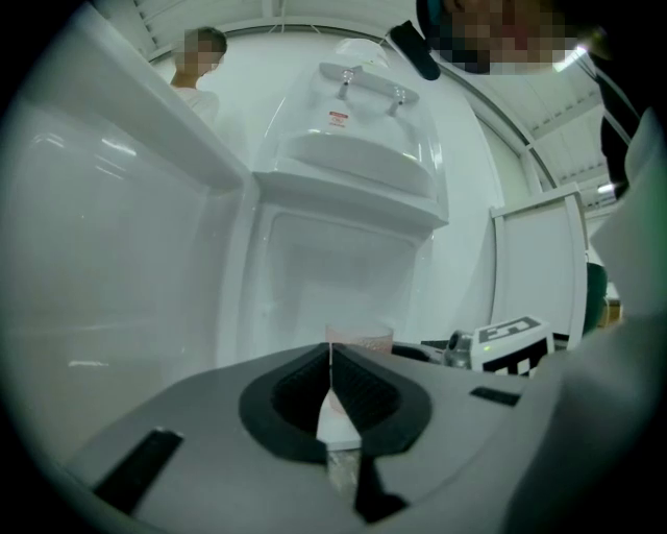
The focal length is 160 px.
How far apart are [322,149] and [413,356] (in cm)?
26.6

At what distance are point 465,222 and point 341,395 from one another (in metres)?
0.762

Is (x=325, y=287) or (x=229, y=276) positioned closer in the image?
(x=229, y=276)

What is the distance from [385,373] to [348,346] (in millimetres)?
39

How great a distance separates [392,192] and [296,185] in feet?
0.395

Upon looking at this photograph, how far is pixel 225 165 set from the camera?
4.65 inches

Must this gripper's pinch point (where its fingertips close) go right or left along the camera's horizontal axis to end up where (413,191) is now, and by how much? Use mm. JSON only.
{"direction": "right", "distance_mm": 98}

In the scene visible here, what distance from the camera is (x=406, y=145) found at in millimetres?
240

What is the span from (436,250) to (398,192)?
1.448ft

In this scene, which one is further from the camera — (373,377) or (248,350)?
(248,350)

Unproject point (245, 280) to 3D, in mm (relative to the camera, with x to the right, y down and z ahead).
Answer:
(-112, 16, 182)

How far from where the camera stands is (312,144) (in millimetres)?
151

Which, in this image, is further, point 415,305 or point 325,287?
point 325,287

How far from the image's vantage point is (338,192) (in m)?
0.185

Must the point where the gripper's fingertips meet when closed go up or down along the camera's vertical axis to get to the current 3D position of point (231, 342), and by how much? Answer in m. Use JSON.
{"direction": "down", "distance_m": 0.036}

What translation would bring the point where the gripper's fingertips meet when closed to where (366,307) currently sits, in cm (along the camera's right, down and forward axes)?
(7.2, 4.5, 26.9)

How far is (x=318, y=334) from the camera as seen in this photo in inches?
14.10

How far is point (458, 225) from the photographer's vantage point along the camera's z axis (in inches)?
20.99

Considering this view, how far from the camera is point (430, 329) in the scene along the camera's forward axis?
0.506 m

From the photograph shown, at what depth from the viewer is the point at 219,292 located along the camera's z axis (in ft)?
0.467

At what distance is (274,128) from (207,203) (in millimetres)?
134

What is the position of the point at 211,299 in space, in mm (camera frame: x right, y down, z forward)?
(-129, 34, 139)

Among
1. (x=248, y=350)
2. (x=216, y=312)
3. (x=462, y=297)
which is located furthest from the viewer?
(x=462, y=297)

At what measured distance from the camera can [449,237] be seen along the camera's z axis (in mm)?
525

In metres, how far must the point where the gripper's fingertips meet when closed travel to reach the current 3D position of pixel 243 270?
0.141

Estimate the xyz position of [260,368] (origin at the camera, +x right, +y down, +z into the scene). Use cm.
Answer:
(-3.7, 5.1, 6.6)

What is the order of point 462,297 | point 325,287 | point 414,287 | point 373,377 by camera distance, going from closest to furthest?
1. point 373,377
2. point 414,287
3. point 325,287
4. point 462,297
